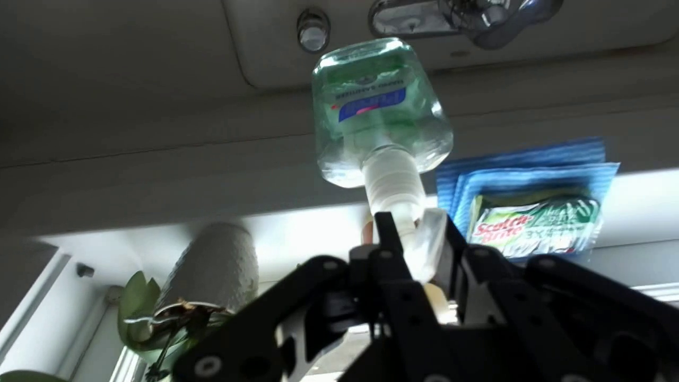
Length of the straight line joining the surface at (92, 226) and the surface at (39, 248)? 5.9 cm
How far from the camera would you say the surface at (470, 190) is? 37.3 cm
Which one is more in the foreground, the surface at (582, 145) or the surface at (662, 153)? the surface at (582, 145)
Please give distance of the surface at (582, 145) from the surface at (470, 190). 11.0 cm
How far off is the surface at (39, 248) from whoever took this picture? 39.4 cm
Camera-to-surface at (38, 251) range? 39.4 cm
I need the actual distance from the surface at (38, 251) to the surface at (662, 153), not the on-screen one. 67.9 cm
